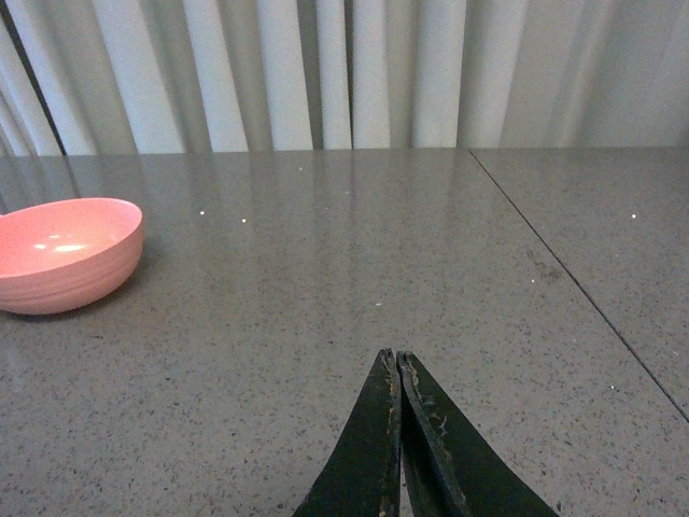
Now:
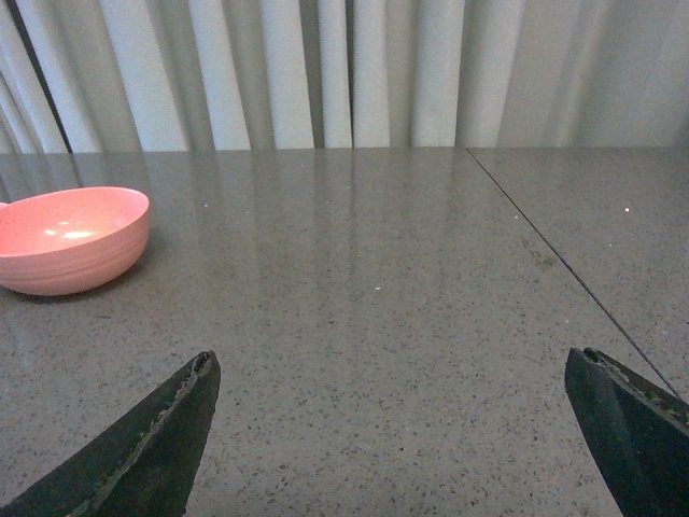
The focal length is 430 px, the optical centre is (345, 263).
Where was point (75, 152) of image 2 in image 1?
[70, 154]
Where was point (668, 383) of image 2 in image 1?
[680, 410]
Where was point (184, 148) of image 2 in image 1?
[181, 150]
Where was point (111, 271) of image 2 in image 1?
[103, 289]
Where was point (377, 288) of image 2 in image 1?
[378, 303]
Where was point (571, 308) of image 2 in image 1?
[578, 326]
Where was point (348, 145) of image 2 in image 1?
[347, 147]
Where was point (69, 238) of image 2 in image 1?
[60, 252]
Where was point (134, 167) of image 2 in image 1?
[129, 171]
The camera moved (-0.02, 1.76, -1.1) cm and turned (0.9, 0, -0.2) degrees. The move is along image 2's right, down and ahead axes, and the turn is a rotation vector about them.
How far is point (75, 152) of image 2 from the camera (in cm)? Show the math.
Match in image 1: (70, 154)
Lens distortion: small
Corrected for the turn = (70, 154) rotated by (-0.9, 0, 0.2) degrees = (71, 160)
Parallax in y = 160 - 152 = 8 px, too small to triangulate
Estimated depth ≈ 72.3 cm
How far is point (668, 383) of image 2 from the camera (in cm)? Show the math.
Match in image 1: (680, 410)
Lens distortion: small
Corrected for the turn = (680, 410) rotated by (-0.9, 0, 0.2) degrees = (681, 419)
Parallax in y = 419 - 383 = 36 px
Pixels from centre = 419 - 263 = 156 px
Depth = (focal length * move down - pixels from centre * move ahead) / parallax = (430 * 1.76 - 156 * (-1.1)) / 36 = (756.8 - (-171.6)) / 36 = 928.4 / 36 = 25.8 cm
